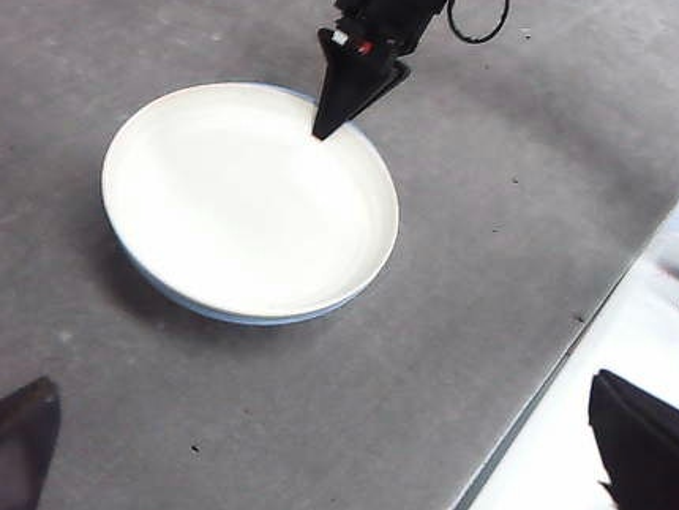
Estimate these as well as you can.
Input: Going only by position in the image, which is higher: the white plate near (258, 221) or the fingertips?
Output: the white plate near (258, 221)
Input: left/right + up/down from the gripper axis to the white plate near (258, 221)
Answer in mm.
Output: 54 to the left; 120 down
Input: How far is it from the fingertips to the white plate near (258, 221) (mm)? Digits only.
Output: 427
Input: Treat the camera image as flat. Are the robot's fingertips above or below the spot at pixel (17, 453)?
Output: above
